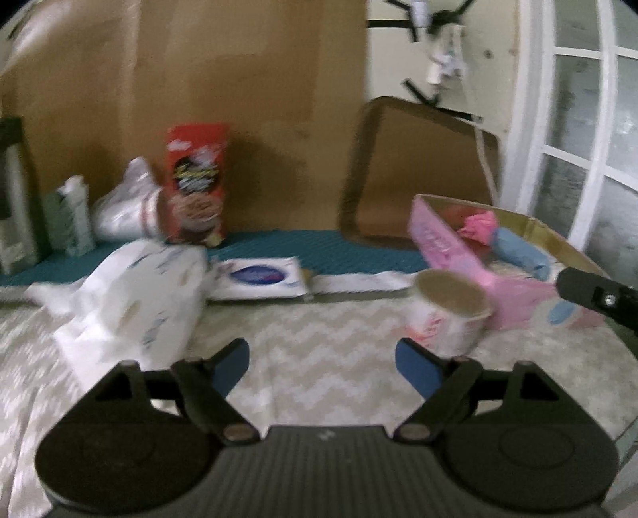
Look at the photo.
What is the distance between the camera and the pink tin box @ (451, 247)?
I'd say 0.355 m.
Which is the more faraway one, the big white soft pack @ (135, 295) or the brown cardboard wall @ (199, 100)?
The brown cardboard wall is the more distant one.
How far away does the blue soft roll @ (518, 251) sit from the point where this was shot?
The camera is 0.415 m from the blue soft roll @ (518, 251).
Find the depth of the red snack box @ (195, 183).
Close to 0.373 m.
